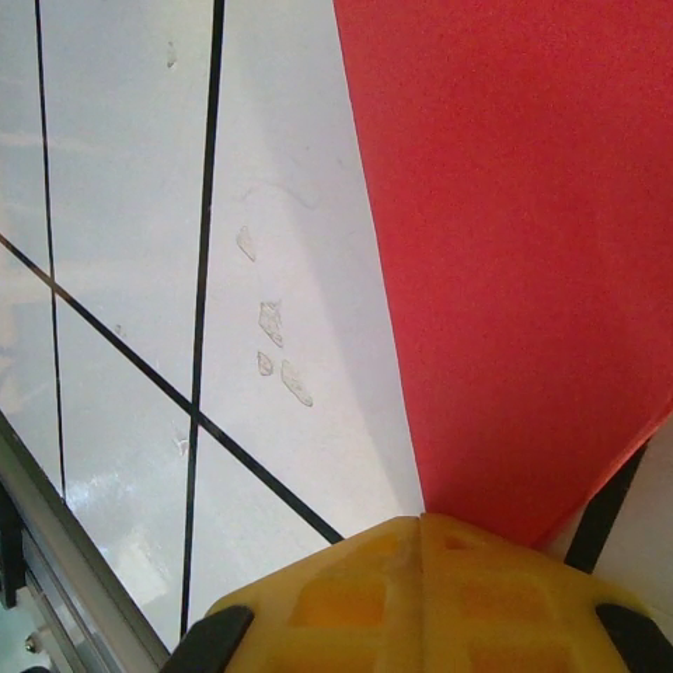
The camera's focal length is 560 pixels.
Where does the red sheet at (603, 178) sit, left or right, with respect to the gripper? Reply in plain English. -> Measured against the claw, the red sheet at (603, 178) lies right.
